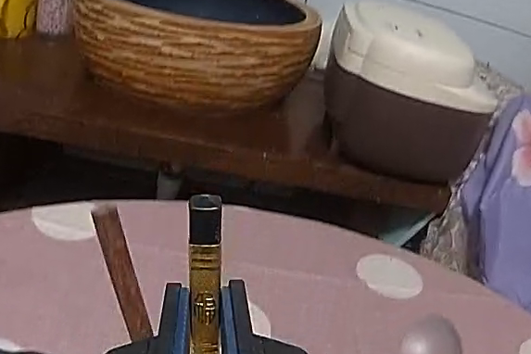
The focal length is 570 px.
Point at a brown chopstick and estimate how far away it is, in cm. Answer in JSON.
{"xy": [121, 274], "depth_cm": 16.1}
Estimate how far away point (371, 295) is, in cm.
51.4
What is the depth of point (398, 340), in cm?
46.2
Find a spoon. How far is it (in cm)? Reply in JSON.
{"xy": [432, 353], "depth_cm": 21.1}
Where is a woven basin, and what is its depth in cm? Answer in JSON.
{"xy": [195, 38], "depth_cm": 71.9}
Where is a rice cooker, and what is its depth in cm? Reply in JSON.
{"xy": [409, 89], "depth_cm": 66.9}
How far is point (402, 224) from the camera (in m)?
0.812
